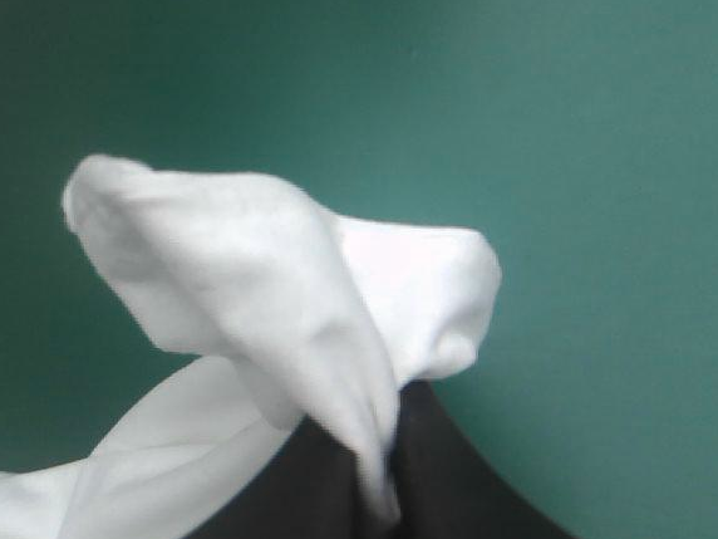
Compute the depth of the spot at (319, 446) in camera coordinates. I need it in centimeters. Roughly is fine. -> Around 9 centimeters
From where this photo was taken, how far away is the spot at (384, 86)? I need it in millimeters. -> Around 355 millimeters
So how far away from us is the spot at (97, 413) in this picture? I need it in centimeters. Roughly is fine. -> Around 32 centimeters
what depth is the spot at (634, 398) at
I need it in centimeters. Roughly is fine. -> Around 28 centimeters
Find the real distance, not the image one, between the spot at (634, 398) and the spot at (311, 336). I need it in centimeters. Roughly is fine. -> Around 22 centimeters
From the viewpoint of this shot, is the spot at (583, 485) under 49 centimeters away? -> Yes
